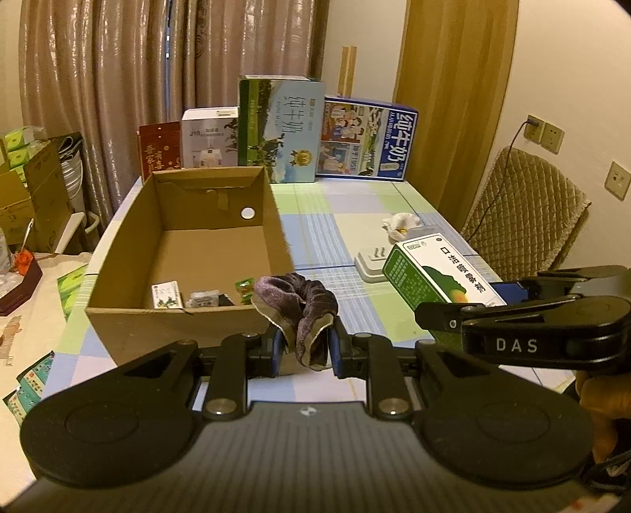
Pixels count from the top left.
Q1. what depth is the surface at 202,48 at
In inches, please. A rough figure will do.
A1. 46 inches

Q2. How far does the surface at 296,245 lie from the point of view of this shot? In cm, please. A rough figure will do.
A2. 54 centimeters

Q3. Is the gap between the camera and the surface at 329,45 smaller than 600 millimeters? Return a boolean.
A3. false

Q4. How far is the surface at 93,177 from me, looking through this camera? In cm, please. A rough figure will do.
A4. 132 centimeters

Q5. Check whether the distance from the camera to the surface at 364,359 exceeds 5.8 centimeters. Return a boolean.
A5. true

